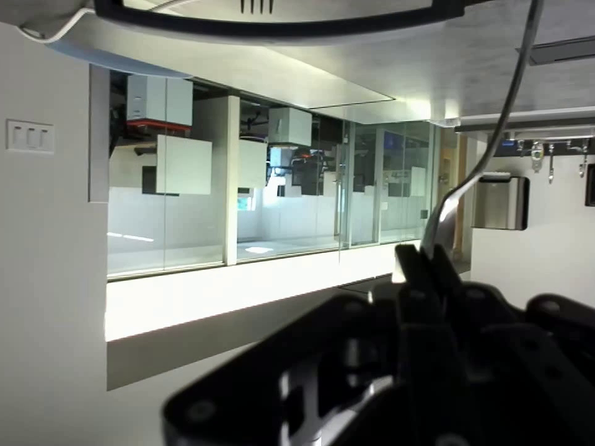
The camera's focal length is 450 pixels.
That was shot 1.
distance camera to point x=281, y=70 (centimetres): 115
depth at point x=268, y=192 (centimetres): 607
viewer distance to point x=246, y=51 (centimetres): 100
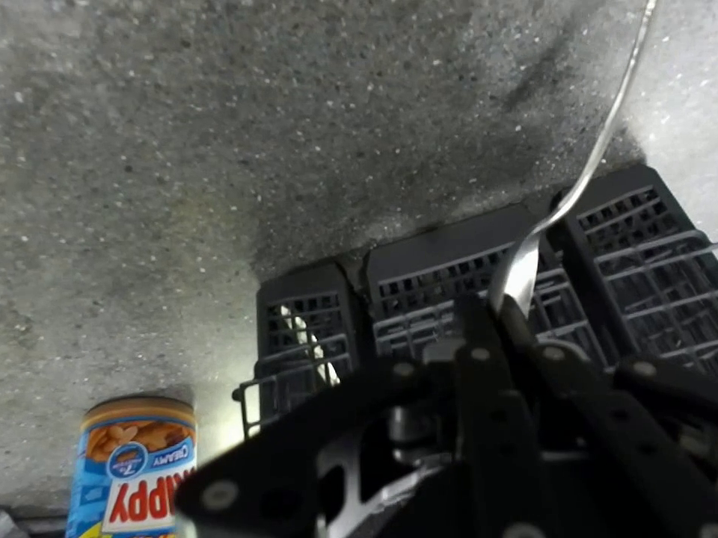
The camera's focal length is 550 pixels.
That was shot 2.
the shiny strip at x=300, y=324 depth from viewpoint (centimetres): 27
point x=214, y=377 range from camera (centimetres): 36
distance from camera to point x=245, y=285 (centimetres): 29
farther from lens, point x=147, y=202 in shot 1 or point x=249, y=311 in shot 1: point x=147, y=202 in shot 1
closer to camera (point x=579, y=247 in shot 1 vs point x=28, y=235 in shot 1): point x=28, y=235 in shot 1
